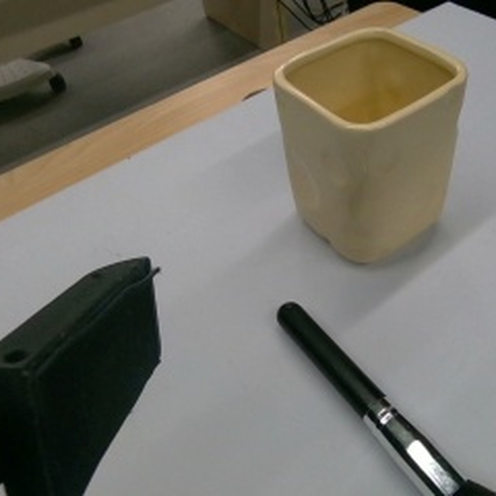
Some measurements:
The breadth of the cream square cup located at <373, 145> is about ninety-six millimetres.
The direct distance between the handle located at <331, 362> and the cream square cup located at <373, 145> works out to one hundred ten millimetres.
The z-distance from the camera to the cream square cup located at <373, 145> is two hundred five millimetres.
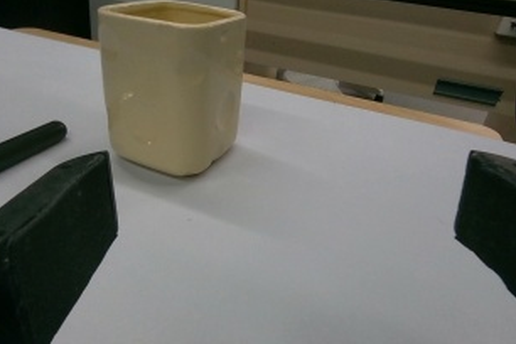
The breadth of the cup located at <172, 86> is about ninety-five millimetres.
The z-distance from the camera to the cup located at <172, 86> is two hundred twenty-six millimetres.
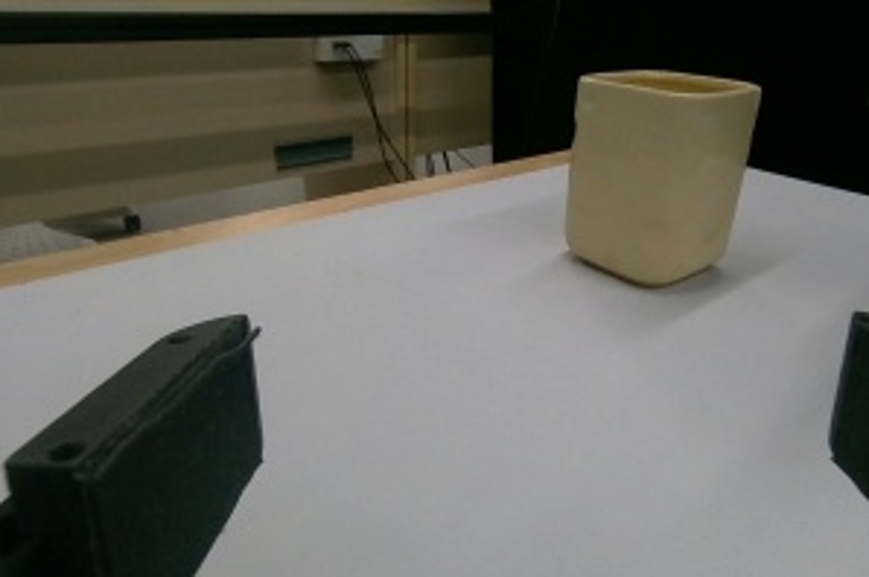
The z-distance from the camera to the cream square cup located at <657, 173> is three hundred twenty-six millimetres.
